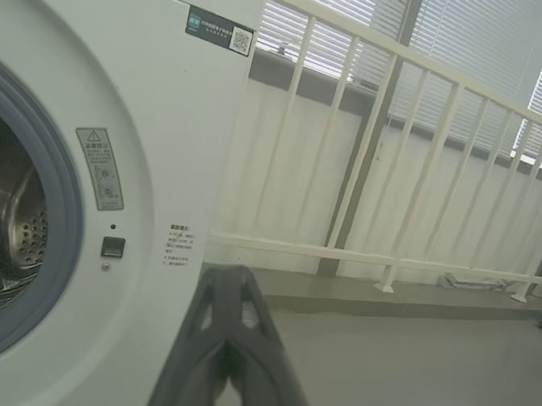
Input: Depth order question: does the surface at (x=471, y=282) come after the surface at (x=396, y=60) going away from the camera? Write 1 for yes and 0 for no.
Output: 1
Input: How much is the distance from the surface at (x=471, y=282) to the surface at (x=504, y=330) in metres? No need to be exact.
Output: approximately 0.3 m
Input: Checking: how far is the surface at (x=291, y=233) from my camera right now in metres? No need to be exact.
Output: approximately 1.7 m
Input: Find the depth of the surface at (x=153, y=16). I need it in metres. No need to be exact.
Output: approximately 0.4 m
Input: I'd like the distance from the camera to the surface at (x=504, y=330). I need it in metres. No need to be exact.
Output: approximately 2.0 m
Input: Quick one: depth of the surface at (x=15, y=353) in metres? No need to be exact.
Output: approximately 0.4 m
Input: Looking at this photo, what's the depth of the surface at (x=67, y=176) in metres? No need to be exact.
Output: approximately 0.4 m
